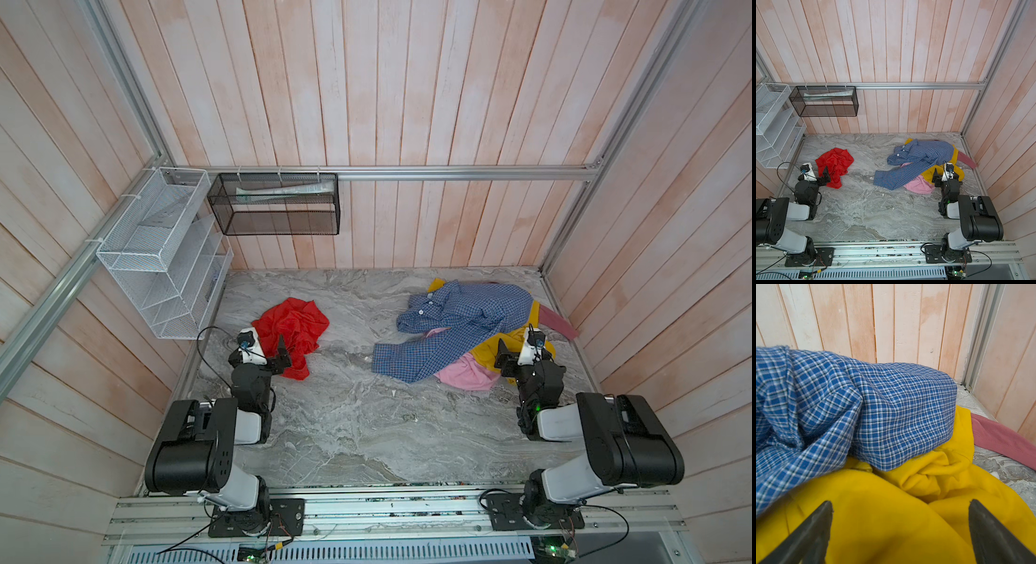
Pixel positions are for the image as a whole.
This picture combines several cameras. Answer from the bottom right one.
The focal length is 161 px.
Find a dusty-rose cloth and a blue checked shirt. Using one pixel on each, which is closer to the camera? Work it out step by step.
Dusty-rose cloth: at (1009, 443), depth ≈ 26.3 cm
Blue checked shirt: at (805, 405), depth ≈ 11.2 cm
Comparison: 11.2 < 26.3
Closer to the camera: blue checked shirt
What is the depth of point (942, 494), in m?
0.170
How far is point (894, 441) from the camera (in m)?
0.143
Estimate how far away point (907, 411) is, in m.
0.152
